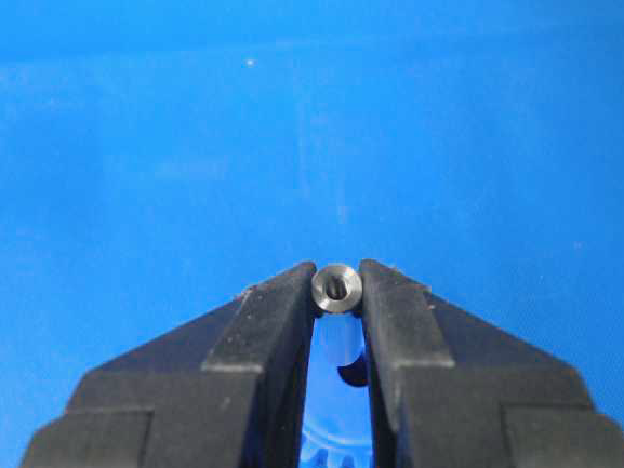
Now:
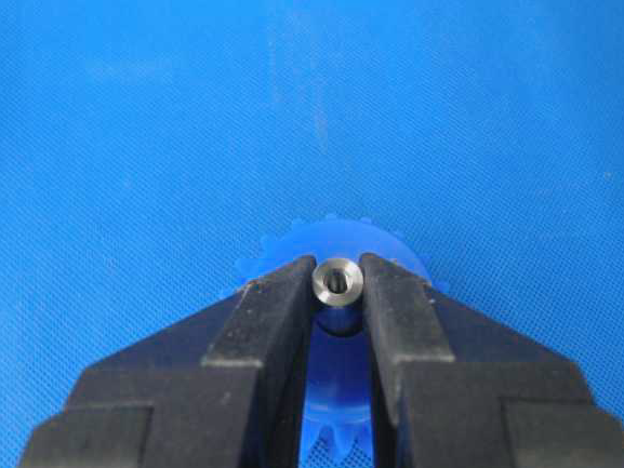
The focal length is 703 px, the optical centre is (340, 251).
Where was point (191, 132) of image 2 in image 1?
[231, 218]
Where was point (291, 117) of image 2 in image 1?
[312, 203]
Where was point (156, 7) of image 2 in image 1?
[201, 113]
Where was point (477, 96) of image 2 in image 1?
[467, 181]
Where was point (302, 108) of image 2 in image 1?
[321, 195]
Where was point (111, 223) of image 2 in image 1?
[168, 294]
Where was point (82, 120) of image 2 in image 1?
[143, 210]
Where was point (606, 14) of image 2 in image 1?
[577, 106]
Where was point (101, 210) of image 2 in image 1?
[159, 284]
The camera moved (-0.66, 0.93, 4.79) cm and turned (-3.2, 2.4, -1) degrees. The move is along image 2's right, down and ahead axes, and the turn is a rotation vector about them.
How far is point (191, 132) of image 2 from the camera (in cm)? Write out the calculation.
Same point in image 1: (231, 218)
Lens distortion: small
Without the rotation = (231, 218) rotated by (3.2, -2.4, 1) degrees = (201, 176)
Disparity in y = 176 - 132 = 44 px
Pixels from centre = 176 - 251 = -75 px
Depth = (focal length · move down - pixels from centre · move ahead) / disparity = (703 · 0.93 - (-75) · 4.79) / 44 = (653.79 - (-359.25)) / 44 = 1013.04 / 44 = 23.0 cm
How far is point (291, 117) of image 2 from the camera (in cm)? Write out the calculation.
Same point in image 1: (312, 203)
Lens distortion: small
Without the rotation = (312, 203) rotated by (3.2, -2.4, 1) degrees = (283, 162)
Disparity in y = 162 - 117 = 45 px
Pixels from centre = 162 - 251 = -89 px
Depth = (focal length · move down - pixels from centre · move ahead) / disparity = (703 · 0.93 - (-89) · 4.79) / 45 = (653.79 - (-426.31)) / 45 = 1080.1 / 45 = 24.0 cm
